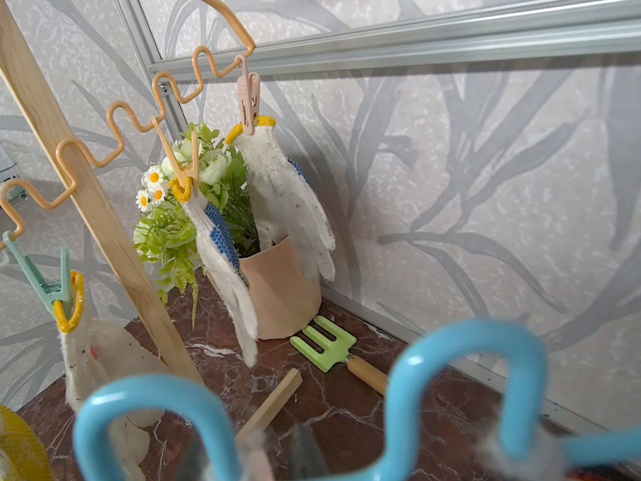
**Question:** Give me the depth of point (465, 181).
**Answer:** about 42.2cm

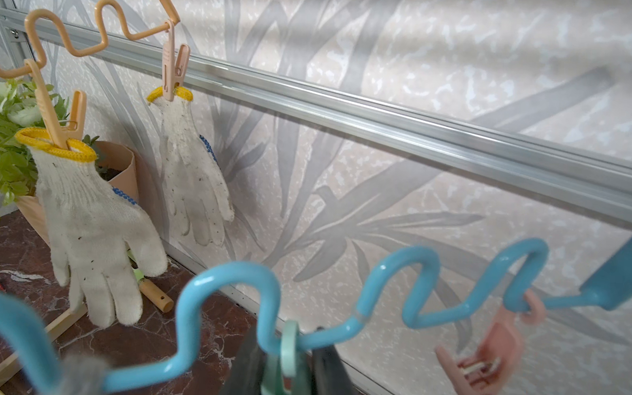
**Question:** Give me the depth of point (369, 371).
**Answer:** about 46.8cm

